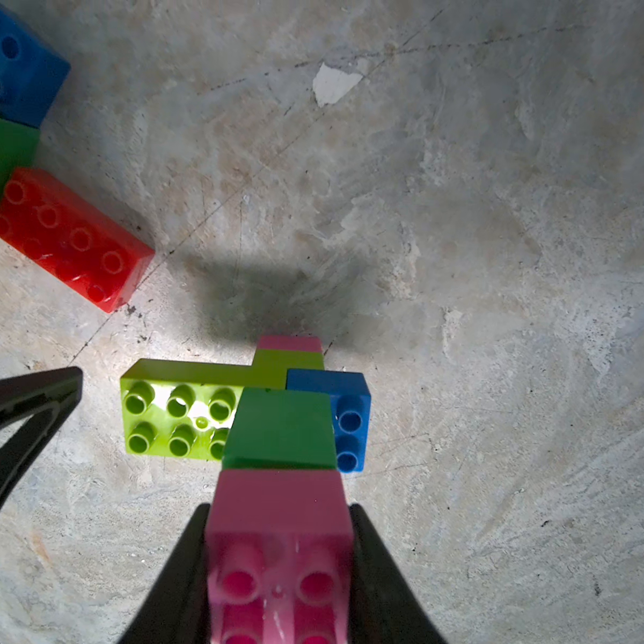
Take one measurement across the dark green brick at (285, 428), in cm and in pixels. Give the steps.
Actual size ≈ 3.1 cm
Opposite edges: (231, 428), (333, 428)
Apparent size = 333 - 231 = 102 px
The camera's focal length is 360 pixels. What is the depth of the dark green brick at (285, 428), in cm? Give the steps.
Depth = focal length * actual size / apparent size = 360 * 3.1 / 102 = 10.9 cm
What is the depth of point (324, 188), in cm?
16.9
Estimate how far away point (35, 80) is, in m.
0.151
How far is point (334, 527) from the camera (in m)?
0.076
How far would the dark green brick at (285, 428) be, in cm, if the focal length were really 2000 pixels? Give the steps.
Depth = focal length * actual size / apparent size = 2000 * 3.1 / 102 = 60.8 cm
